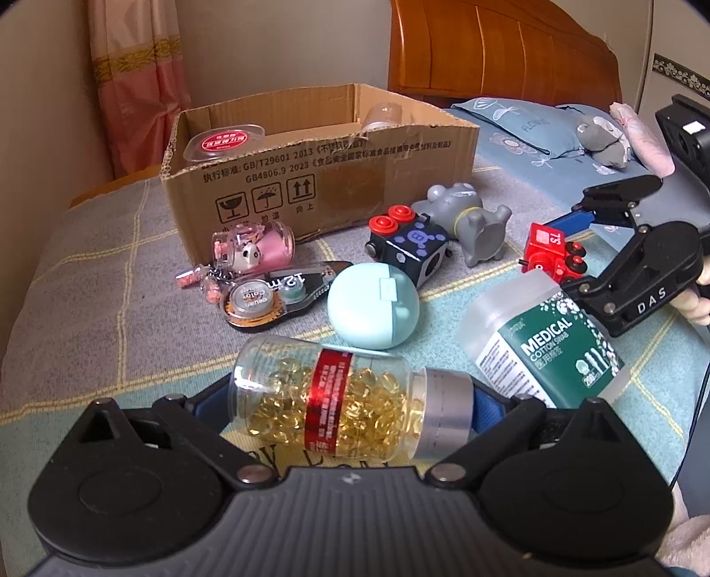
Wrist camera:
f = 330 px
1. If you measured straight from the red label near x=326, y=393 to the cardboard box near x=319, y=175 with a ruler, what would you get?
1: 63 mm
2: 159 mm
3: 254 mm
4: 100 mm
2
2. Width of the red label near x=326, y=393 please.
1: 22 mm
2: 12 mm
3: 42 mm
2
